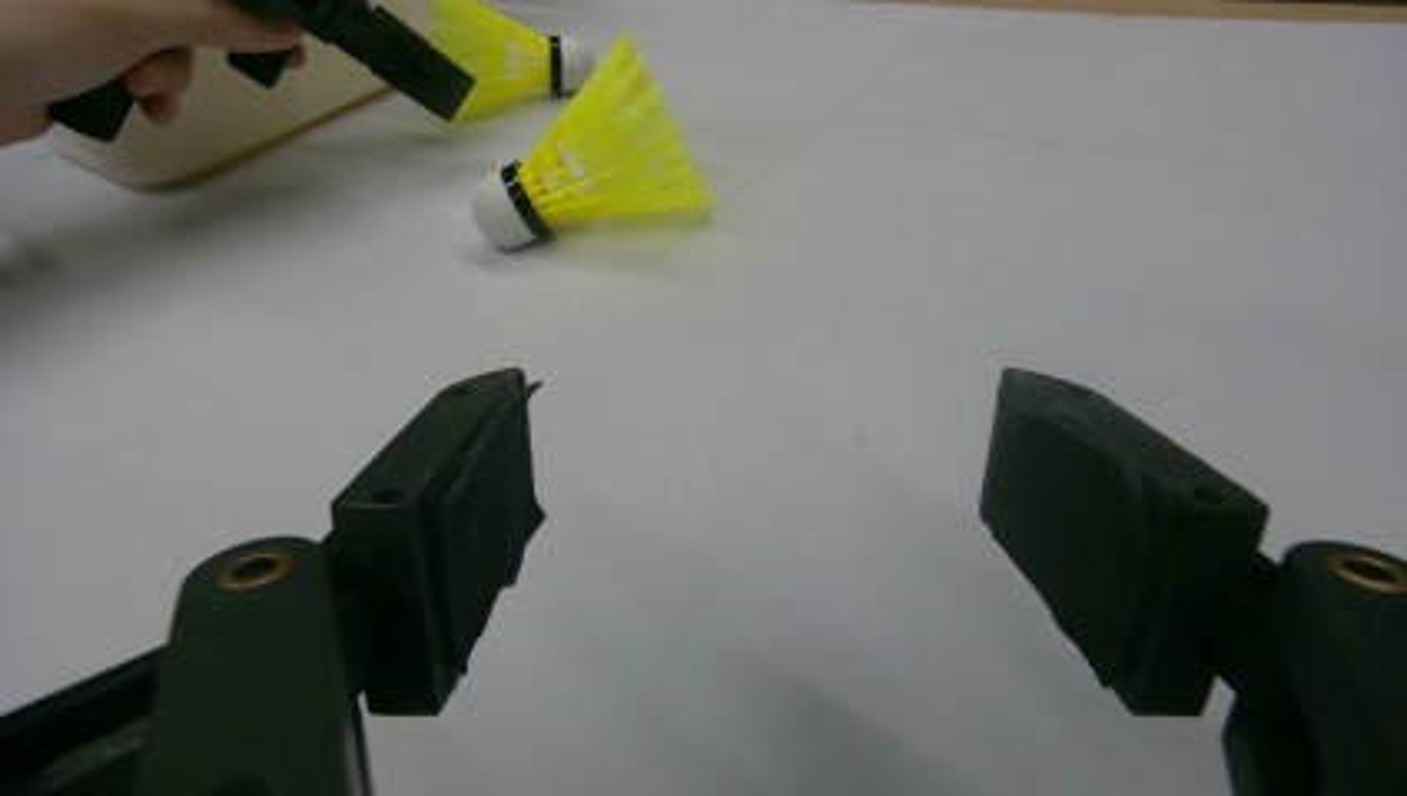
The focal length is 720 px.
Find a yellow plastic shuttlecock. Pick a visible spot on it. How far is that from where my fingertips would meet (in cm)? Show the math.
Where the fingertips would meet: pixel (759, 439), depth ~ 11.2 cm
Yellow plastic shuttlecock: pixel (608, 167), depth ~ 24.4 cm
Ahead = object depth - fingertip depth = 24.4 - 11.2 = 13.2 cm
Right of the fingertips ~ -4.0 cm
Down from the fingertips ~ -8.4 cm
Total distance = sqrt(ahead**2 + right**2 + down**2) = sqrt(13.2**2 + (-4.0)**2 + (-8.4)**2) = 16.1 cm
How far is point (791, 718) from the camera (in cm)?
12.8
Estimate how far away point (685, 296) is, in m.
0.227
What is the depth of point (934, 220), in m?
0.242
